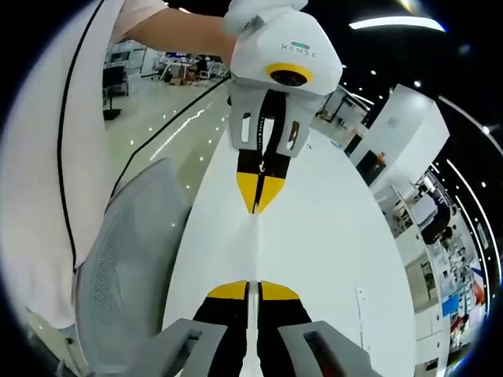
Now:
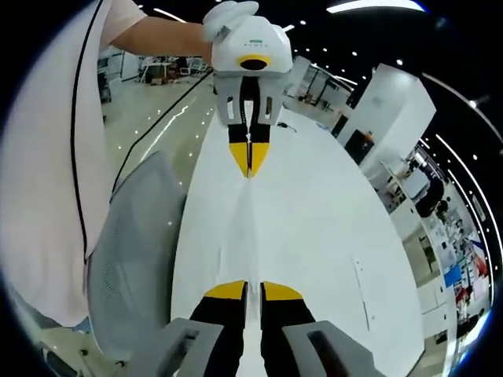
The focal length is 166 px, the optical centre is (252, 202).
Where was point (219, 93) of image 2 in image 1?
[235, 105]
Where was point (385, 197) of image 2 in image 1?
[392, 221]
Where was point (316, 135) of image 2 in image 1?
[330, 154]
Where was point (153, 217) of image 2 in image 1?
[154, 226]
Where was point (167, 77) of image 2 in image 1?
[186, 78]
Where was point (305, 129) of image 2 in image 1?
[320, 147]
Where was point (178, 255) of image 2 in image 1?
[176, 268]
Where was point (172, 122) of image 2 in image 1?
[186, 125]
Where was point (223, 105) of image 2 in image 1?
[237, 123]
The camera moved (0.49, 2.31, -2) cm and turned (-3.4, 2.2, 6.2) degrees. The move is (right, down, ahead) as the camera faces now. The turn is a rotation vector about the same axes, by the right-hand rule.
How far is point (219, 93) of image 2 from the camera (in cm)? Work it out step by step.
Same point in image 1: (235, 105)
Lens distortion: too large to triangulate
Depth by eye ≈ 15.0 cm
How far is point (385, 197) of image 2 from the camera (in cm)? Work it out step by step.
Same point in image 1: (392, 221)
Lens distortion: too large to triangulate
Depth by eye ≈ 256.9 cm
